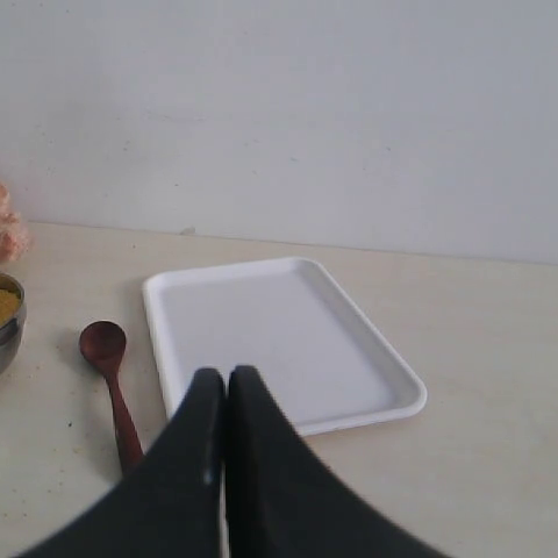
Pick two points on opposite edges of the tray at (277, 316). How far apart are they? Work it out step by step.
Physical span ≈ 20.1 cm
Edges: (157, 363), (382, 336)
Span in pixels = sqrt((382 - 157)^2 + (363 - 336)^2) = 227 px
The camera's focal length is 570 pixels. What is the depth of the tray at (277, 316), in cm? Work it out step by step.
Distance from the camera = focal length * physical span / span in pixels = 570 * 20.1 / 227 = 50.5 cm
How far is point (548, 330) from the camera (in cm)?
53.9
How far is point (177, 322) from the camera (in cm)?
54.9
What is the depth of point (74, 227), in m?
0.766
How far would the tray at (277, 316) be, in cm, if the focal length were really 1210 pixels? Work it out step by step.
Distance from the camera = focal length * physical span / span in pixels = 1210 * 20.1 / 227 = 107.1 cm
